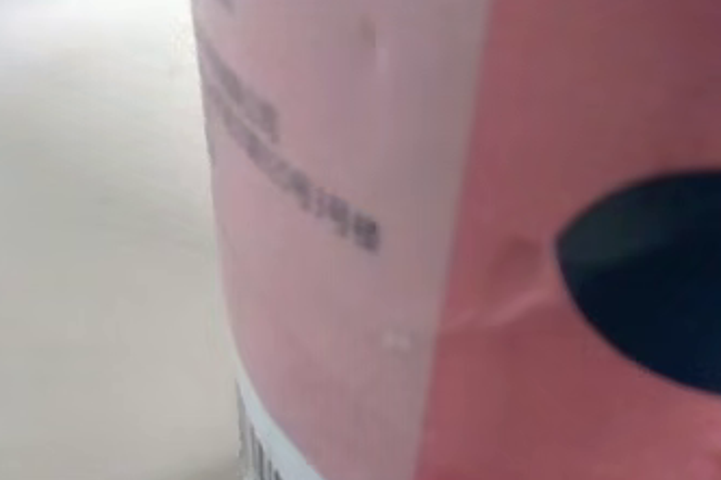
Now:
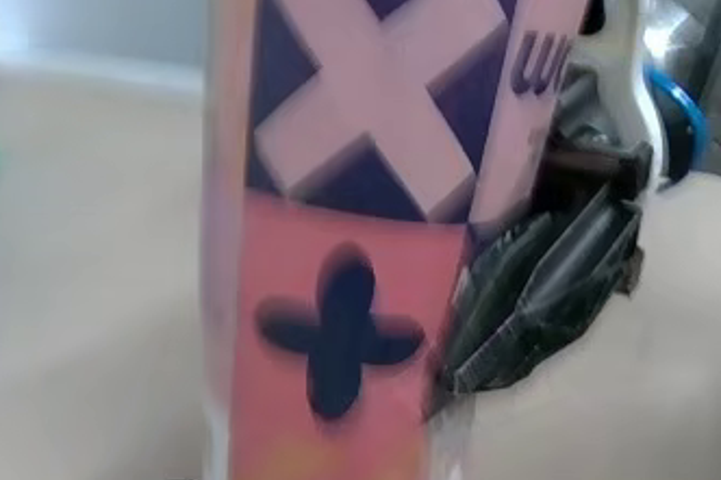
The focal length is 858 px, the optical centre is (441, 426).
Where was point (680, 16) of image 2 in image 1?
out of view
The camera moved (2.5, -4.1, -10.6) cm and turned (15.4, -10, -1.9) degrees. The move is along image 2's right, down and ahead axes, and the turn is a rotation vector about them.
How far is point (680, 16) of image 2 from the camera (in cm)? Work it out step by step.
Match in image 1: out of view, so can't triangulate
Depth ≈ 27.9 cm
